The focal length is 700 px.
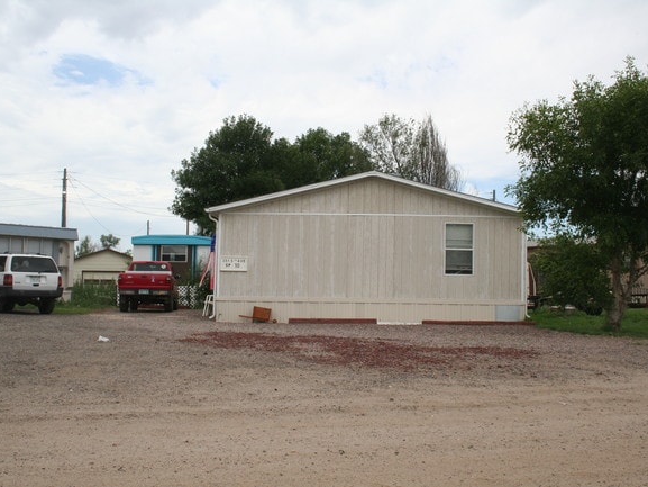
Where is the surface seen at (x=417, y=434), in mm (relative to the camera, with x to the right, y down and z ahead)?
(841, 1722, 6276)

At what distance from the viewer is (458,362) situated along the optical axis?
10333mm

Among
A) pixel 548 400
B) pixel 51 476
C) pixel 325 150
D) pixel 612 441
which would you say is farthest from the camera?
pixel 325 150

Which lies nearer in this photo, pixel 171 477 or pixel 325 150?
pixel 171 477

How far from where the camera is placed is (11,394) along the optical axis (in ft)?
25.2

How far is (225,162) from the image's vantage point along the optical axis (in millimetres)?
34832

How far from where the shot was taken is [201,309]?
80.7 ft

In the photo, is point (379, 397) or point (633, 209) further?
point (633, 209)

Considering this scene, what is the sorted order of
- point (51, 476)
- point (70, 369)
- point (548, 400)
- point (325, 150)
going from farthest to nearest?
point (325, 150), point (70, 369), point (548, 400), point (51, 476)

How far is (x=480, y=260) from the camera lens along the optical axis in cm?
1828

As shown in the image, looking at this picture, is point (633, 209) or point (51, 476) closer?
point (51, 476)

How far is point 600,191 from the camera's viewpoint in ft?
50.6

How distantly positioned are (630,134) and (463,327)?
5.86 m

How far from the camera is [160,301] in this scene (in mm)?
22721

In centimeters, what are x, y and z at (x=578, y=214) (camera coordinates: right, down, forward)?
(581, -67, 1587)

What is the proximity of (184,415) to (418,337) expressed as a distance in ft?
26.6

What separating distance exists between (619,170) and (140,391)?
11955 mm

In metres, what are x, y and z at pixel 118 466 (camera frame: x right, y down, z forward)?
(-1.56, 1.69, 5.27)

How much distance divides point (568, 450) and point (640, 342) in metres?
9.11

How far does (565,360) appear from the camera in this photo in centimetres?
1077

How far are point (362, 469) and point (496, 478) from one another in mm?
997

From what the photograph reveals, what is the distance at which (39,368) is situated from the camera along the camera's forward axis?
930 cm

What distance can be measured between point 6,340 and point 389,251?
9.57 m
